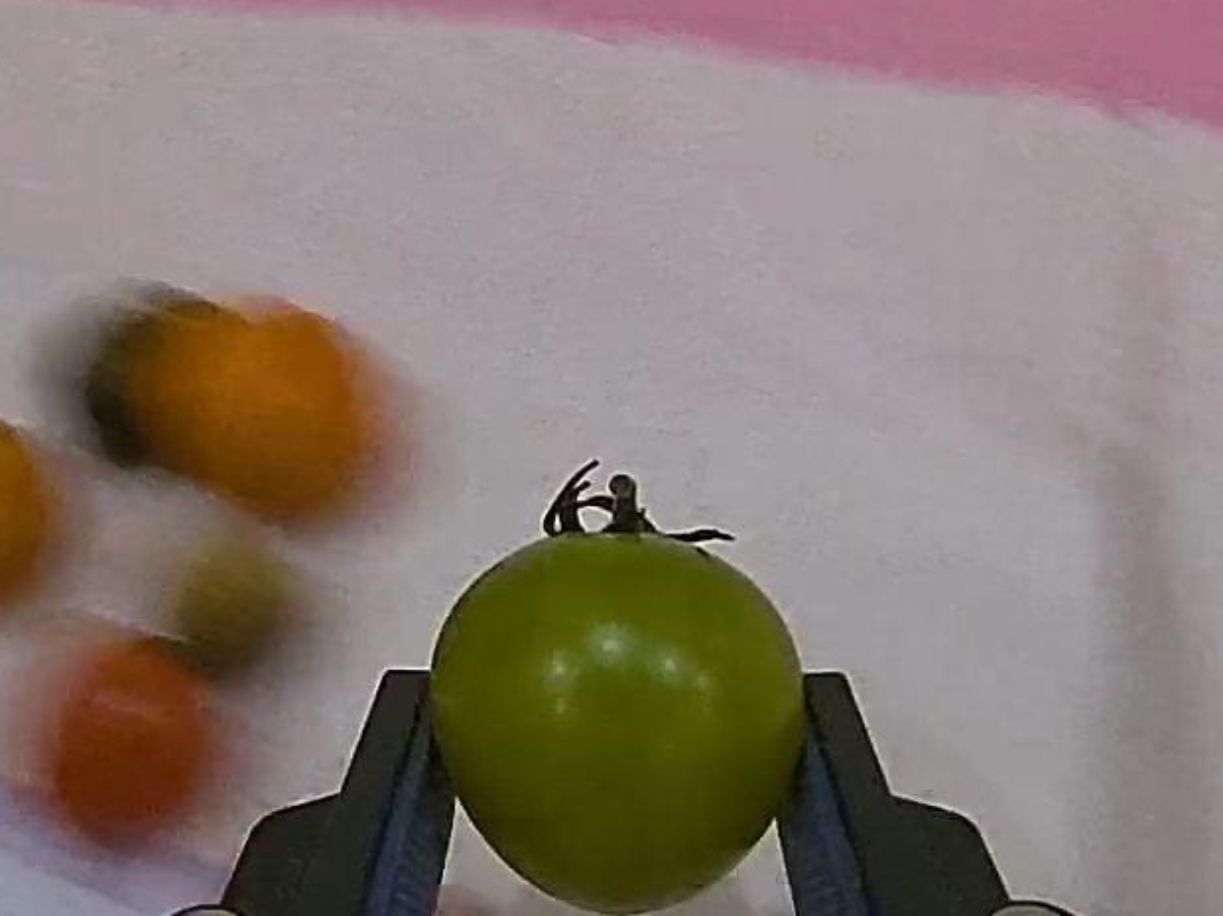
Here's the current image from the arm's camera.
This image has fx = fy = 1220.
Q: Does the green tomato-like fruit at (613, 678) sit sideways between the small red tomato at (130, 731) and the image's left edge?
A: No.
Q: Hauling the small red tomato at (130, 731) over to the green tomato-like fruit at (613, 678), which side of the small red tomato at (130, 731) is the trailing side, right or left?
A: Left.
